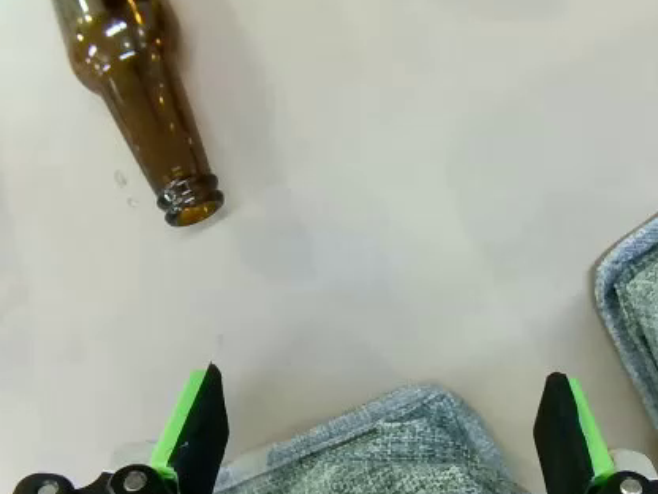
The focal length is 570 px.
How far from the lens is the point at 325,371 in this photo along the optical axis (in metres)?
0.24

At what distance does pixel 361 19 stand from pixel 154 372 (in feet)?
0.63

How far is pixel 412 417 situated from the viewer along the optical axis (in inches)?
9.07

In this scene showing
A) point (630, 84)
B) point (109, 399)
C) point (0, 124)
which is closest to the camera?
point (630, 84)

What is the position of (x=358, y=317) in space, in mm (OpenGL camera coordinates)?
(12, -30, -243)

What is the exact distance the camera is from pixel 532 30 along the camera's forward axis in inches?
9.49

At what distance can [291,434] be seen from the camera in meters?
0.24

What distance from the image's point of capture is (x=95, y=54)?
9.15 inches

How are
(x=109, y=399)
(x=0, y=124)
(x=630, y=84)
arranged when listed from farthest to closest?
(x=0, y=124) → (x=109, y=399) → (x=630, y=84)

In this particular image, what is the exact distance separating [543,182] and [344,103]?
95mm

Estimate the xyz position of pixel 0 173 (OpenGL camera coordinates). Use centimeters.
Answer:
(-18.3, 4.1, -28.2)

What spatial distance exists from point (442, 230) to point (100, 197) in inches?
6.49

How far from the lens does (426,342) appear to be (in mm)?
237

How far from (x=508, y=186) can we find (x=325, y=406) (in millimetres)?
123

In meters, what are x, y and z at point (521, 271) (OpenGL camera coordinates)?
(0.081, -0.010, -0.233)

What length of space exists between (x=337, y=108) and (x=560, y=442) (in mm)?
176

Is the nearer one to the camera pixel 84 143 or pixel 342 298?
pixel 342 298

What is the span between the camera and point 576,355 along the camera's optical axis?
226mm

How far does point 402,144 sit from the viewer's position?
0.25 meters

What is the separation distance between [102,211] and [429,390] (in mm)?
176

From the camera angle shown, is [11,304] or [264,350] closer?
[264,350]

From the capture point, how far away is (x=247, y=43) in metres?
0.26

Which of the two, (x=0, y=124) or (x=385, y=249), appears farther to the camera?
(x=0, y=124)
